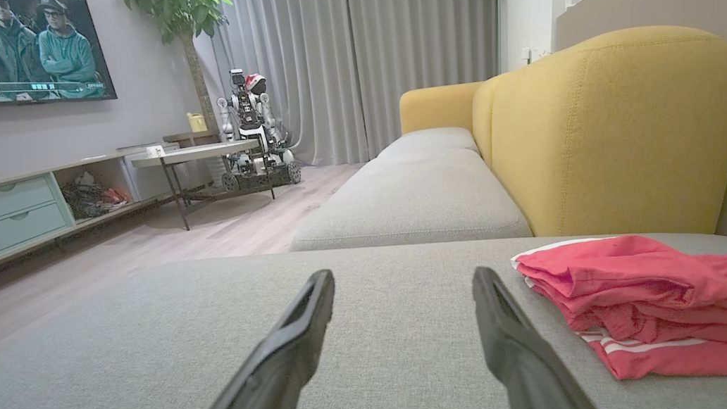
Euclidean distance the surface at x=394, y=170 to the surface at x=128, y=366: 1.00 m
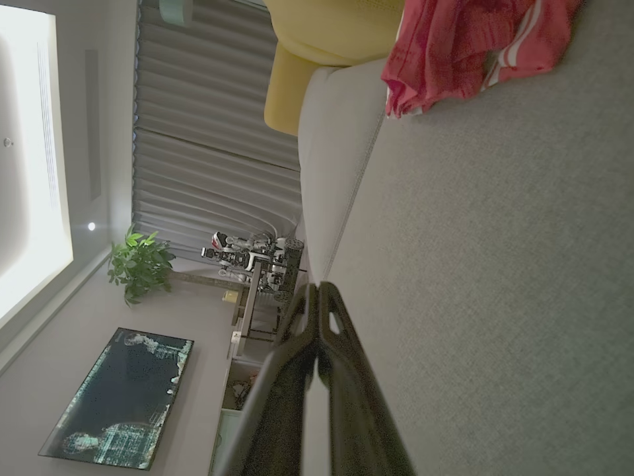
Euclidean distance the surface at x=395, y=270 to the surface at x=155, y=39: 4.20 m
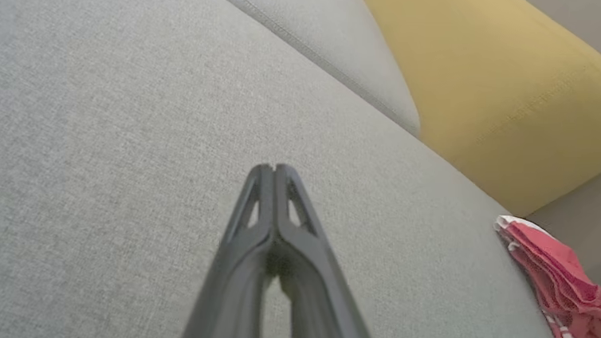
Euclidean distance the surface at x=402, y=215 to the surface at x=427, y=54: 0.82 m
